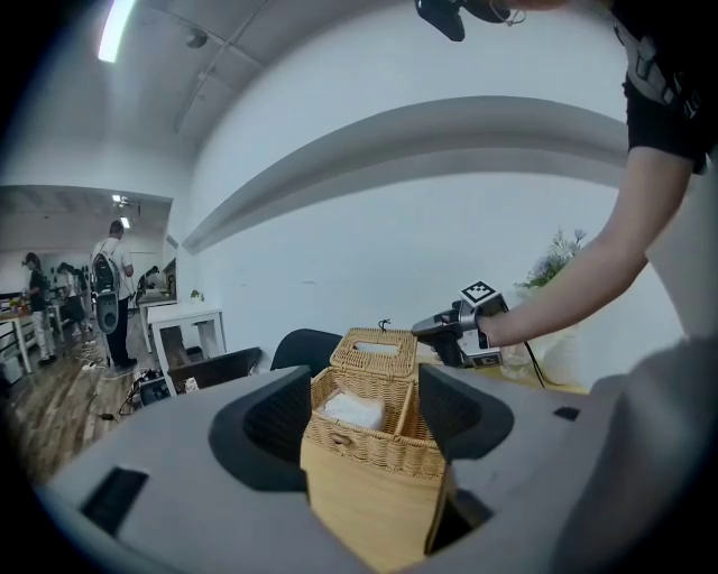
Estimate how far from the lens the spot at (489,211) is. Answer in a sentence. The spot at (489,211) is at a depth of 15.9 inches.
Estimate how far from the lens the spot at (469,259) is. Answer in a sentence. The spot at (469,259) is at a depth of 17.5 inches.
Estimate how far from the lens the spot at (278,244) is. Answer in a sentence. The spot at (278,244) is at a depth of 31.1 inches.
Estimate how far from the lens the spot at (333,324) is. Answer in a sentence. The spot at (333,324) is at a depth of 26.2 inches.
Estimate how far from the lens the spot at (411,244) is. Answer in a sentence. The spot at (411,244) is at a depth of 20.4 inches.
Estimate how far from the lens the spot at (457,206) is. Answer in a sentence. The spot at (457,206) is at a depth of 17.5 inches.
